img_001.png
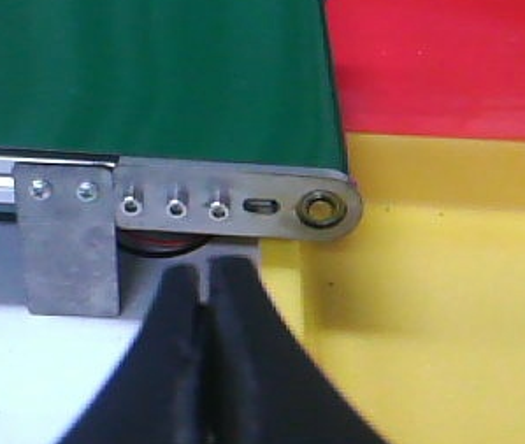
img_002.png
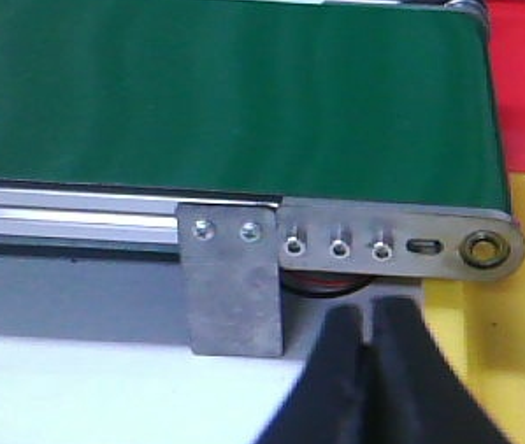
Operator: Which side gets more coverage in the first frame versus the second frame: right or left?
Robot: right
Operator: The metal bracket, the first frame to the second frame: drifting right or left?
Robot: right
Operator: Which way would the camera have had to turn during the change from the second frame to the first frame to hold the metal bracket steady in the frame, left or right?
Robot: left
